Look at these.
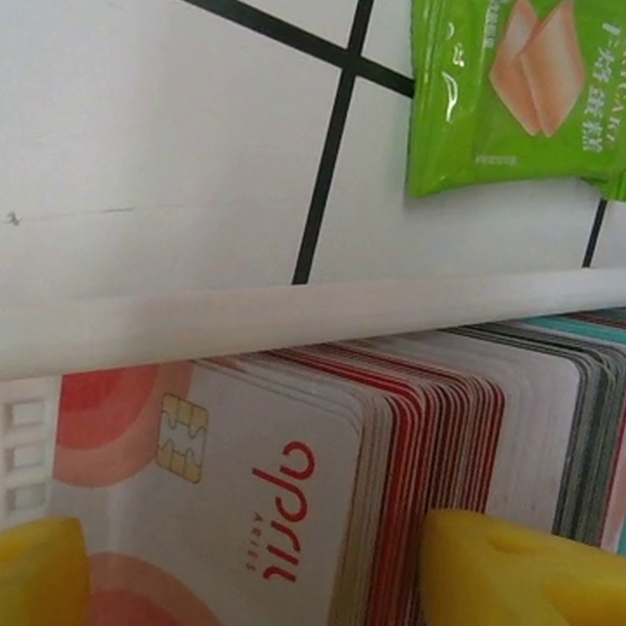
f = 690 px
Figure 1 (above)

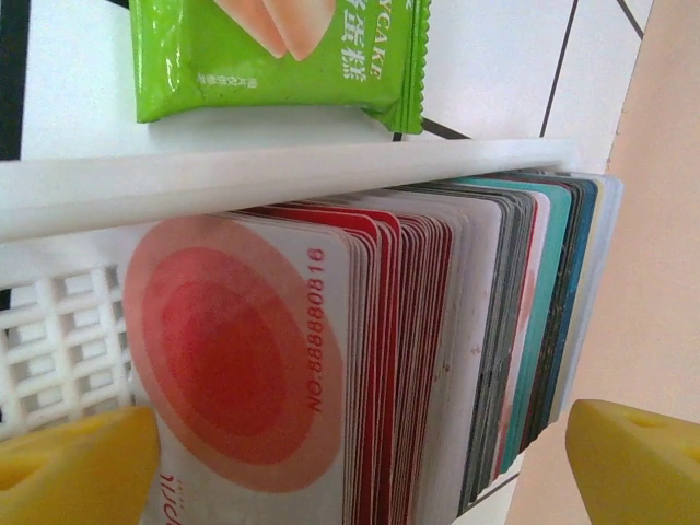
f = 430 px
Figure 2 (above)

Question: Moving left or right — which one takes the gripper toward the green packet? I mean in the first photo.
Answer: Right.

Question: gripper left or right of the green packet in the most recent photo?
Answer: Right.

